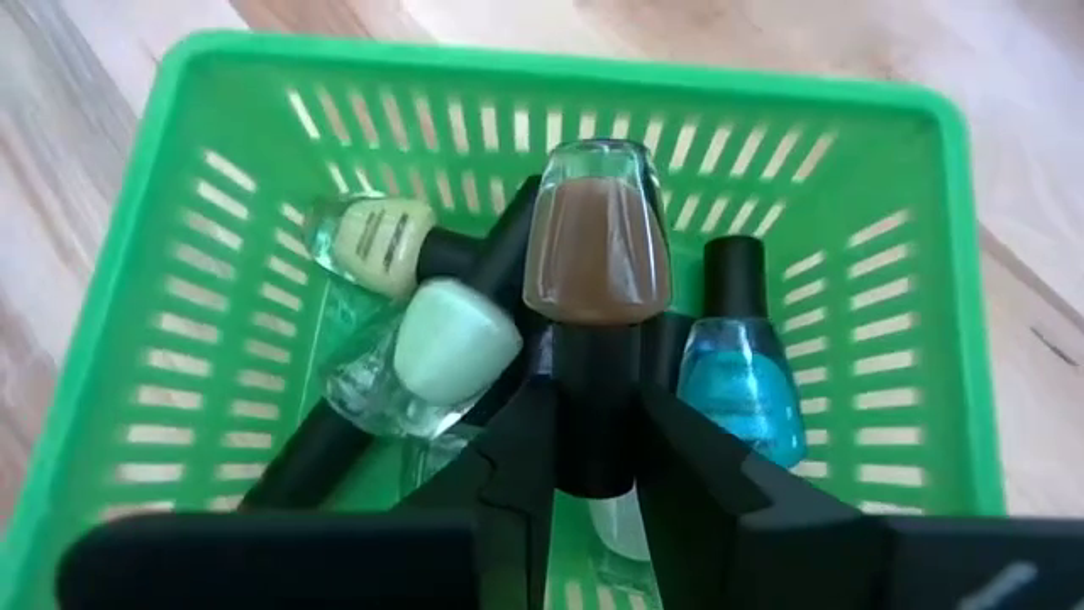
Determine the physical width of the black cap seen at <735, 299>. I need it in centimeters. That'd be about 1.4 centimeters.
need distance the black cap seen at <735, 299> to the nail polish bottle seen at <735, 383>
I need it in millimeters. I get 23 millimeters.
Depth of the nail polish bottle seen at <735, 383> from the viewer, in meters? 0.123 meters from the camera.
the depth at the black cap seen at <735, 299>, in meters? 0.135 meters, roughly.
